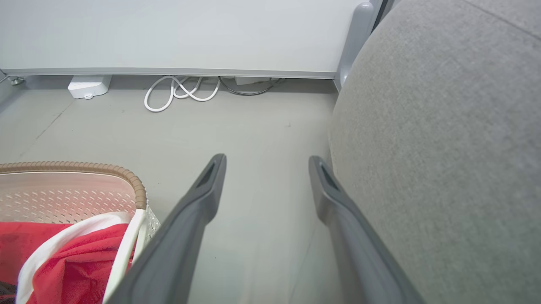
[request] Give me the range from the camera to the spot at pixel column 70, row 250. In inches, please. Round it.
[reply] Around 8 inches.
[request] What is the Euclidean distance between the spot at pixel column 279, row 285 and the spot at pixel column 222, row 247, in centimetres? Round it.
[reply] Just about 11 centimetres.
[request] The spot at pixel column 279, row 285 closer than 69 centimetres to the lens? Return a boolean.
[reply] True
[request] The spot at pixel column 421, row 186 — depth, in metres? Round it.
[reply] 0.13 metres or so.
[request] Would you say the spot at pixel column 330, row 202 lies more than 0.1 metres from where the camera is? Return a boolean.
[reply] False
